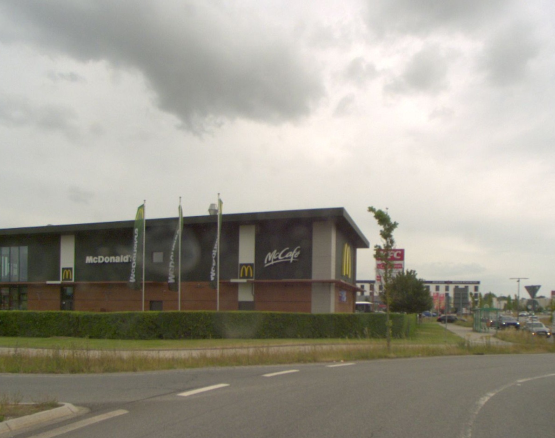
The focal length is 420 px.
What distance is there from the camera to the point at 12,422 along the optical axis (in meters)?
5.54

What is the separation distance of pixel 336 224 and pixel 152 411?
2884cm

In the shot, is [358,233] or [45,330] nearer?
[45,330]

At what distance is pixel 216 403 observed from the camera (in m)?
7.33

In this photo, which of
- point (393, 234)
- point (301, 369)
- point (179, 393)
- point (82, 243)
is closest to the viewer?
point (179, 393)

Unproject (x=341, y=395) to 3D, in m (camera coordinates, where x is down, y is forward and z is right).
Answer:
(3.52, 8.02, 1.29)

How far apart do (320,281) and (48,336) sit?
1827 cm

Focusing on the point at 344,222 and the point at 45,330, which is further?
the point at 344,222

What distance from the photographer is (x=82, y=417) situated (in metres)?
6.44

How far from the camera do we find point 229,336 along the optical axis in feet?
76.2

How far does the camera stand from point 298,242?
116ft

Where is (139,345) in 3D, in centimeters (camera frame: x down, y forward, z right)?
(587, 1922, -654)

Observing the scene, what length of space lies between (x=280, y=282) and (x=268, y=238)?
4007mm

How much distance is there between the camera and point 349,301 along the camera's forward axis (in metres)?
39.8

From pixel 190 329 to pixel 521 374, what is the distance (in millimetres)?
16292

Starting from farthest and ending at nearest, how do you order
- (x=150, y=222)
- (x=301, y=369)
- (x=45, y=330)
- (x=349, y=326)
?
(x=150, y=222) → (x=349, y=326) → (x=45, y=330) → (x=301, y=369)

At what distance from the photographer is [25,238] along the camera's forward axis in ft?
143

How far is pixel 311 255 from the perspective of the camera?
33.7m

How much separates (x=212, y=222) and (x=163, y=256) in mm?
8088

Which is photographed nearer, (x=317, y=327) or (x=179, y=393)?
(x=179, y=393)

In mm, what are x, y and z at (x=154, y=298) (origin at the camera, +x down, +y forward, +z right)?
(7083, 37583, -11135)

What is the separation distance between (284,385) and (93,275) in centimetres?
3559

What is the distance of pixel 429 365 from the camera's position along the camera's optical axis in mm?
13367
